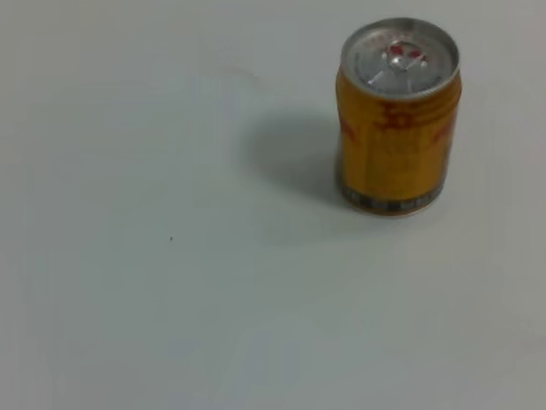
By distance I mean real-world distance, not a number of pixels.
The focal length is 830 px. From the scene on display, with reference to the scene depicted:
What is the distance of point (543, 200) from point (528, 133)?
5.4 centimetres

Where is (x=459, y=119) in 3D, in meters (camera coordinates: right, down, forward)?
(0.115, -0.053, 0.518)

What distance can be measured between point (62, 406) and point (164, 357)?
0.054 meters

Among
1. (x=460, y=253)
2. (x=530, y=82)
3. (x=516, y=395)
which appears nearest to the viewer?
(x=516, y=395)

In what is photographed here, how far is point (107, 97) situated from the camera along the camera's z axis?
0.542 metres

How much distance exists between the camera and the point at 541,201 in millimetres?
473

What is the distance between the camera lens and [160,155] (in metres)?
0.505

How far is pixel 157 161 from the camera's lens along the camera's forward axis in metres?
0.502

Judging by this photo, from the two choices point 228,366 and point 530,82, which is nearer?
point 228,366

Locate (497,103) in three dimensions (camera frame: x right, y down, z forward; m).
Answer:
(0.141, -0.064, 0.527)

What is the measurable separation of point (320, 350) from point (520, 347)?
99 millimetres

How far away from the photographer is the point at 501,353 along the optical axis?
409 mm

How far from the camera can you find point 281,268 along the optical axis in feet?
1.465

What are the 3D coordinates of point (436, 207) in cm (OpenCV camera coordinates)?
(9.3, 0.1, 47.2)

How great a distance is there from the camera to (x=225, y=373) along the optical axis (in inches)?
15.94

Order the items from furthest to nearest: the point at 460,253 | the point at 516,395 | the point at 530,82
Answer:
the point at 530,82, the point at 460,253, the point at 516,395

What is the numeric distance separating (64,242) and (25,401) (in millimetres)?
98

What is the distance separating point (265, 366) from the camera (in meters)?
0.407

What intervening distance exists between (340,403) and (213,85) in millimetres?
242

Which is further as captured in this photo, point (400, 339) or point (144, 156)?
point (144, 156)

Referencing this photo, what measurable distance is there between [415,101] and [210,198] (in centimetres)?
13.8

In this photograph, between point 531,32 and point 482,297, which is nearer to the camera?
point 482,297

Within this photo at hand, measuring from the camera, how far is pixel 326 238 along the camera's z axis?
1.506 feet
